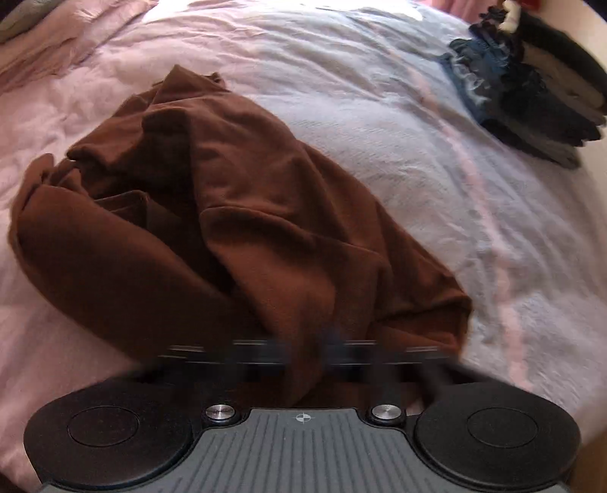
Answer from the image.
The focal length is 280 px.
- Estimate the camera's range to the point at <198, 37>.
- 415 millimetres.
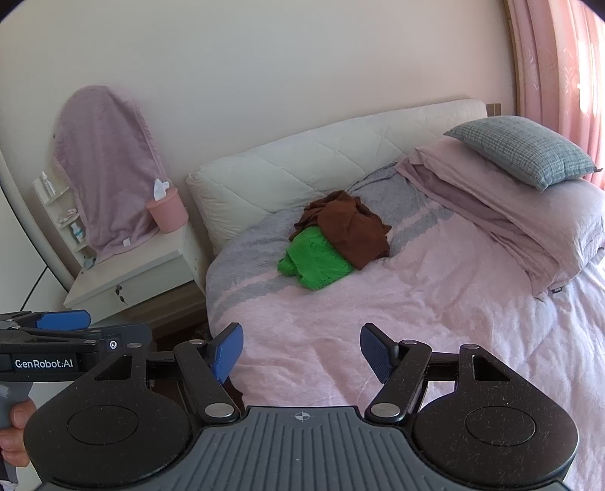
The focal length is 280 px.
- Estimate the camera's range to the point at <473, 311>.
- 546 millimetres.
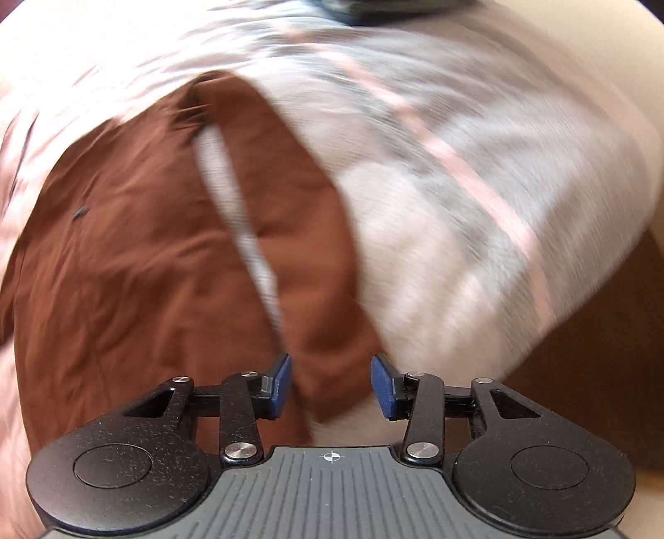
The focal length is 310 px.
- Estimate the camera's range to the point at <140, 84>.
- 418 millimetres.
